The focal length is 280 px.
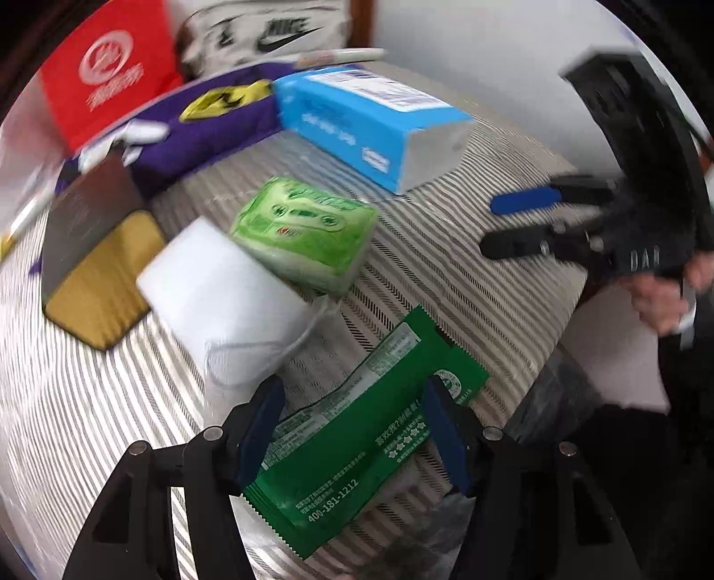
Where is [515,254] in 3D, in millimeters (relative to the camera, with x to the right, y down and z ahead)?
(90, -31, 130)

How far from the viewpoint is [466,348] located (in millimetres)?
138

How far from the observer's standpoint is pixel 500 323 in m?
0.147

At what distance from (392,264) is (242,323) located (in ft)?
0.307

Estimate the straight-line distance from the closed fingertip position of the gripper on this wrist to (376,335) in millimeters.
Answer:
26

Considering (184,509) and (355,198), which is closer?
(184,509)

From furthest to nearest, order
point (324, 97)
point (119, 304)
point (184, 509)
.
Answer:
point (324, 97)
point (119, 304)
point (184, 509)

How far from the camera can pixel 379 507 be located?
10.0 cm

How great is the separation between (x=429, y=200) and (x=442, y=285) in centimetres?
7.5

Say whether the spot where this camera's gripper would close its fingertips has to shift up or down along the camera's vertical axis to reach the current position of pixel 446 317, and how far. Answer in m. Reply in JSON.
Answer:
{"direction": "up", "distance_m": 0.031}

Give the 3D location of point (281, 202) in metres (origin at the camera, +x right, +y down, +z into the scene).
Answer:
(-0.040, -0.061, 0.144)

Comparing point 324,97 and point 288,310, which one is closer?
point 288,310

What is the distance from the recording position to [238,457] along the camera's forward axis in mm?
65

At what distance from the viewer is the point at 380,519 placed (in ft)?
0.321

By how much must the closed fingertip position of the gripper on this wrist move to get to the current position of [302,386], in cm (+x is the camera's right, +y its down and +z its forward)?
(-2.3, 0.1, -0.6)

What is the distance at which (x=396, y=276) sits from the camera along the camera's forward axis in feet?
0.510

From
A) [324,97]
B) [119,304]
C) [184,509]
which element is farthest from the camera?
[324,97]

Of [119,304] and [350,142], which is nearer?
[119,304]

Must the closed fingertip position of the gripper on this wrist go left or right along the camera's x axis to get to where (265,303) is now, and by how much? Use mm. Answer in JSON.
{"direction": "left", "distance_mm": 35}

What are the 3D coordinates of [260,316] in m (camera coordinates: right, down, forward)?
(-0.036, 0.003, 0.104)

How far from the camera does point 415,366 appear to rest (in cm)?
12.8

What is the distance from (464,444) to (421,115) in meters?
0.181

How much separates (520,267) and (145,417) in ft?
0.843

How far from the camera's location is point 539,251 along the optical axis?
116mm

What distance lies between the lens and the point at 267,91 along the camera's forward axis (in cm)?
22.4

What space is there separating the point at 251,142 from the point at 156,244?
16.2 centimetres

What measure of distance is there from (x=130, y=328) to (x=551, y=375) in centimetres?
39.4
